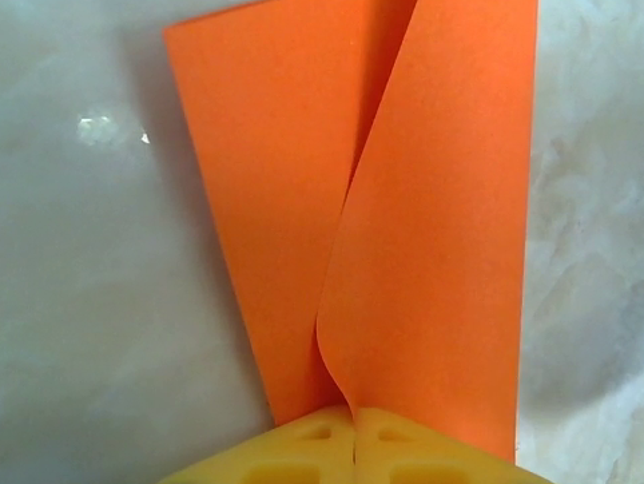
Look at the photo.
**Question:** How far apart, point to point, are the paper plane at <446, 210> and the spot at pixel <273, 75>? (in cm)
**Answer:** Roughly 4 cm.

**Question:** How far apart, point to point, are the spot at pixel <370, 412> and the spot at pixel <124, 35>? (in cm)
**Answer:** Roughly 7 cm.

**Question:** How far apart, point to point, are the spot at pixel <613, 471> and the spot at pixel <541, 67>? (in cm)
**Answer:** Roughly 14 cm.

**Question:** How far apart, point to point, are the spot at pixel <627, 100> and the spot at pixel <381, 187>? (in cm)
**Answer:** Roughly 8 cm.

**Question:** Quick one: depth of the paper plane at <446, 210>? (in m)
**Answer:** That's 0.09 m.

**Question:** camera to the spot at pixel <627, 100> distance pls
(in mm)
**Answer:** It's 125 mm away.

